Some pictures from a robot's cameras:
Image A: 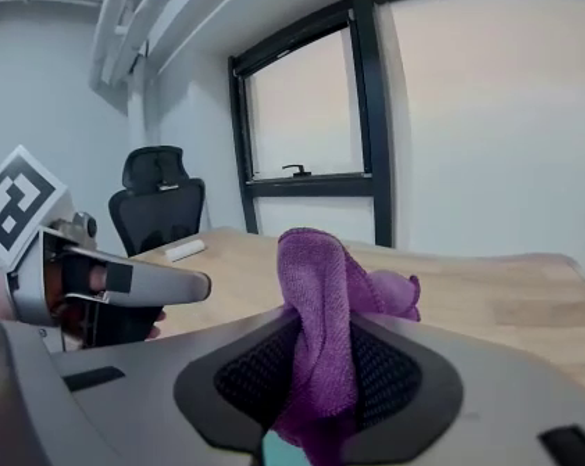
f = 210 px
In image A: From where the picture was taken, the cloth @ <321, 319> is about 10.0 cm away.
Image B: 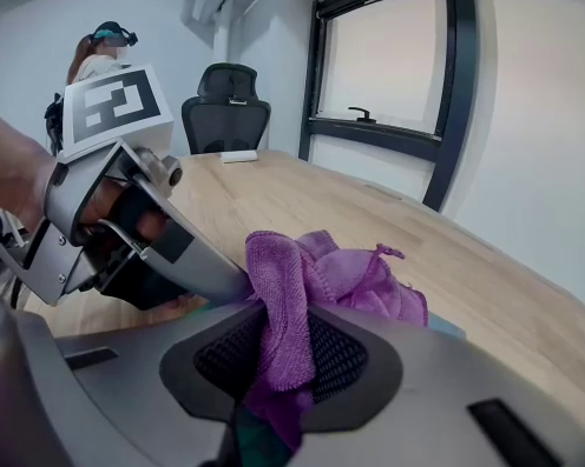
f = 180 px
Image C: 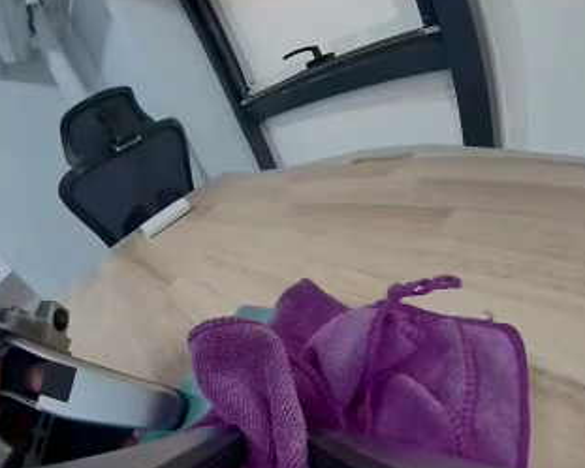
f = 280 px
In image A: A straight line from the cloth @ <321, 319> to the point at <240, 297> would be 38.1 cm long.
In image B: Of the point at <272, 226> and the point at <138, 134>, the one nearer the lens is the point at <138, 134>.
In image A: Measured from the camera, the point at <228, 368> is 6.5 cm away.
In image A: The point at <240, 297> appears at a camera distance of 44.6 cm.
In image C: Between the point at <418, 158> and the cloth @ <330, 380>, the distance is 41.1 cm.
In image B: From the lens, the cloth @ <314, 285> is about 10.7 cm away.
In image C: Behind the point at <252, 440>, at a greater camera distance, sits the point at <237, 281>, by 22.9 cm.
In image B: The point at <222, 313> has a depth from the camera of 8.7 cm.
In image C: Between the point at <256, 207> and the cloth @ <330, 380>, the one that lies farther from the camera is the point at <256, 207>.
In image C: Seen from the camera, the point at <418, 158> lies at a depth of 42.5 cm.
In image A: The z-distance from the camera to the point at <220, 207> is 122.9 cm.
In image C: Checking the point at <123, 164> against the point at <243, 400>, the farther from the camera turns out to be the point at <123, 164>.
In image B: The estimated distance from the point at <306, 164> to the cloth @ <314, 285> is 62.3 cm.
